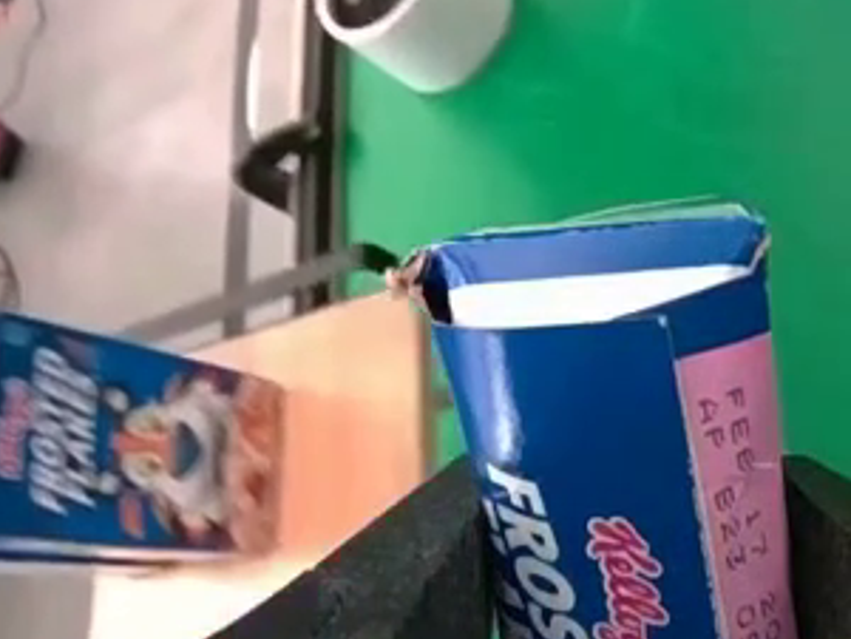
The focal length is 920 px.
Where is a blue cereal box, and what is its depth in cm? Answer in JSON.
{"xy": [86, 441], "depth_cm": 31.0}
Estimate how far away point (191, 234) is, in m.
2.166
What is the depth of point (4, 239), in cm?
265.9
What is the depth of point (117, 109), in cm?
249.2
